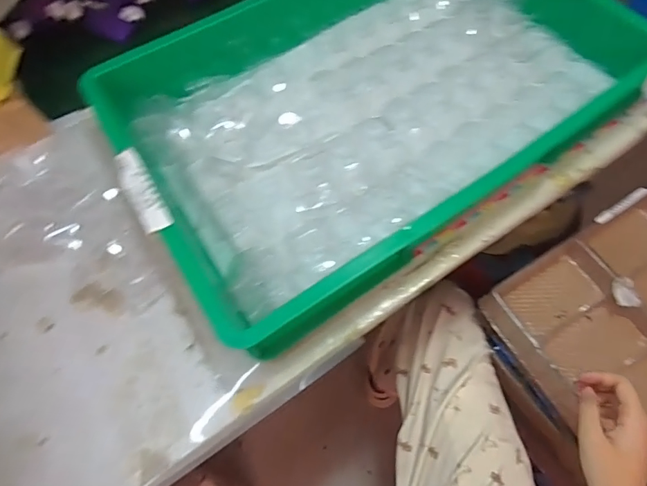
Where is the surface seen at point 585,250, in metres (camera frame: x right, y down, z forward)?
(0.363, 0.011, 0.579)

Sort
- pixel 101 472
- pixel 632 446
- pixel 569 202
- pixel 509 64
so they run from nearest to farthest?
pixel 632 446, pixel 101 472, pixel 509 64, pixel 569 202

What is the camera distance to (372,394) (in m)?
1.072

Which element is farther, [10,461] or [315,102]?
[315,102]

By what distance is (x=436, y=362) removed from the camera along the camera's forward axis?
610mm

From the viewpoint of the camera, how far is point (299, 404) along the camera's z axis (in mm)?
1110

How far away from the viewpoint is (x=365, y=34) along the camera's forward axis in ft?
1.895

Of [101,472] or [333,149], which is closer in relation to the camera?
[101,472]

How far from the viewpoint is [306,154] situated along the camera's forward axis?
49.7cm

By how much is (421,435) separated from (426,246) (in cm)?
28.5

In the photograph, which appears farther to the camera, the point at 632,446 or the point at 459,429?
the point at 459,429

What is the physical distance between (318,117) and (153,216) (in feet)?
0.717

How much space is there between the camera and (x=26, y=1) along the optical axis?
660 mm

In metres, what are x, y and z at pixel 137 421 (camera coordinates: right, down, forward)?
(-0.159, 0.154, 0.420)

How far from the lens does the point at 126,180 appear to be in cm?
43.5

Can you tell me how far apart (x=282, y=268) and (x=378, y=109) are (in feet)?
0.753

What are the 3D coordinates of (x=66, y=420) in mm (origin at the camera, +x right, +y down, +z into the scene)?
(-221, 153, 429)

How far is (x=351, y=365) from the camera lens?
43.45 inches

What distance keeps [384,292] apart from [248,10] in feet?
1.257

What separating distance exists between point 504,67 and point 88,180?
509mm

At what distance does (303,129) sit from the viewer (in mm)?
513

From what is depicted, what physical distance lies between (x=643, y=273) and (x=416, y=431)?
0.393 meters

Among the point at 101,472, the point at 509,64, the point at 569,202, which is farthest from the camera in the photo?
the point at 569,202
